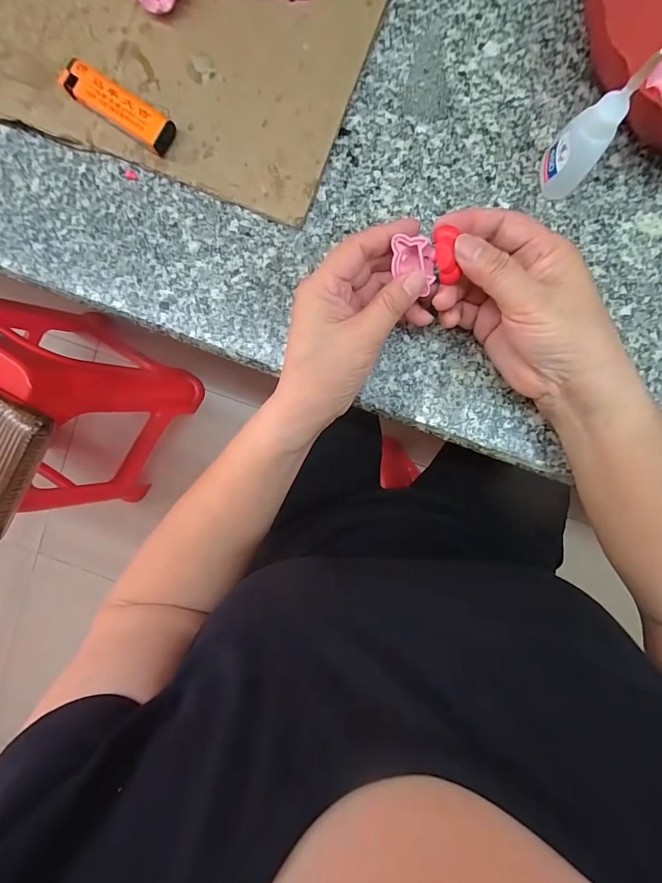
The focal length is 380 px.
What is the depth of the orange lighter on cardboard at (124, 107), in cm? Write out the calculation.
Opposite edges: (62, 70), (172, 143)
Real size ≈ 9.3 cm
Apparent size = √((172 − 62)² + (143 − 70)²) = 132 px
Depth = focal length × real size ÷ apparent size = 380 × 9.3 ÷ 132 = 26.8 cm
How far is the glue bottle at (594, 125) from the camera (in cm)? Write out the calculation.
Opposite edges: (660, 49), (547, 200)
Real size ≈ 11.1 cm
Apparent size = √((660 − 547)² + (200 − 49)²) = 189 px
Depth = focal length × real size ÷ apparent size = 380 × 11.1 ÷ 189 = 22.3 cm
